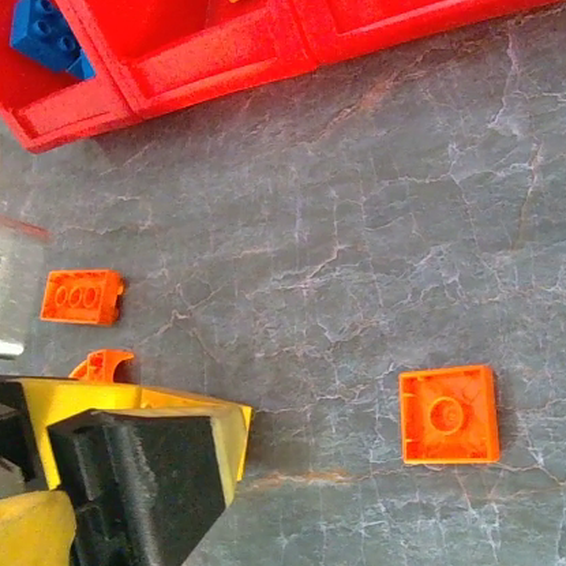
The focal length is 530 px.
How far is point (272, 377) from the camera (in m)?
0.24
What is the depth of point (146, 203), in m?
0.32
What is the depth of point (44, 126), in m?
0.34
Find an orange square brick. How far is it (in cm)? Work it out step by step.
Location: (448, 415)
Opposite edges: (400, 418), (497, 413)
Size in pixels = √((497 − 400)² + (418 − 413)²) = 97 px
Real size ≈ 3.3 cm
Distance from the camera = focal length × real size / size in pixels = 530 × 3.3 / 97 = 18.0 cm
